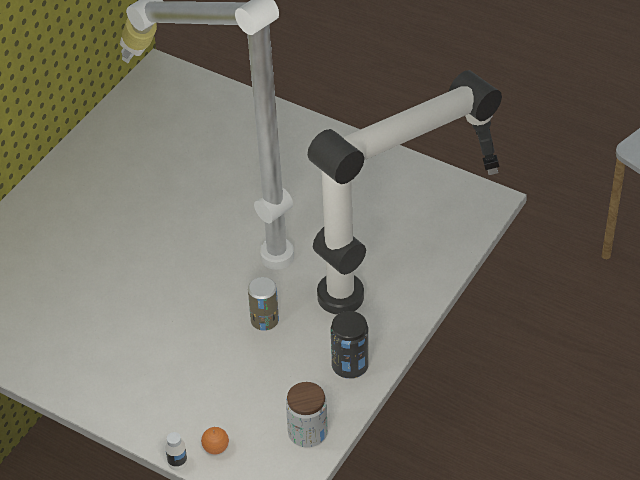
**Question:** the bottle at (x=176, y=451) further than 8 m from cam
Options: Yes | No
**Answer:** No

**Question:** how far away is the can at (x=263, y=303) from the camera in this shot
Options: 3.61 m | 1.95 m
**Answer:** 3.61 m

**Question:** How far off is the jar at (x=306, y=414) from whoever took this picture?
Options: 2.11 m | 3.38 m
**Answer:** 3.38 m

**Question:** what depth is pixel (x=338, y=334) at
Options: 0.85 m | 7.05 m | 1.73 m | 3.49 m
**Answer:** 3.49 m

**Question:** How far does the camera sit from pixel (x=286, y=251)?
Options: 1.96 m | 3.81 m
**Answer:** 3.81 m

